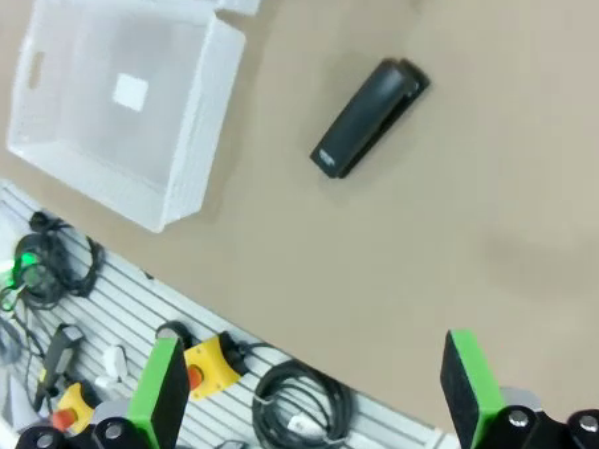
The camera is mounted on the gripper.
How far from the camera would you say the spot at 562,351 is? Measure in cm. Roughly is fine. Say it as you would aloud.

Thirty-eight centimetres.

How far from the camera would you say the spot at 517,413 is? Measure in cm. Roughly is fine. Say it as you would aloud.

Nine centimetres.

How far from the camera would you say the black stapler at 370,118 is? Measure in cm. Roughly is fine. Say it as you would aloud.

Thirty-eight centimetres.

